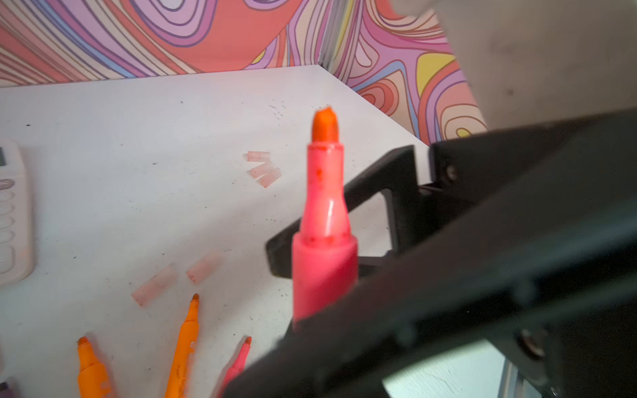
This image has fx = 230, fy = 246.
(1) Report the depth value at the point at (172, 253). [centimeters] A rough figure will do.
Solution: Approx. 25 centimeters.
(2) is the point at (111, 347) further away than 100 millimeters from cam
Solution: Yep.
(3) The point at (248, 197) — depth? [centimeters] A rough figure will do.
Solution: Approx. 33 centimeters.
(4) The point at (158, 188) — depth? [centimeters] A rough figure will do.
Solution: Approx. 30 centimeters.
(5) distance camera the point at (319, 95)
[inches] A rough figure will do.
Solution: Approx. 23 inches.
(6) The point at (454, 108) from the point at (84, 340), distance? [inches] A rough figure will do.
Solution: Approx. 29 inches.
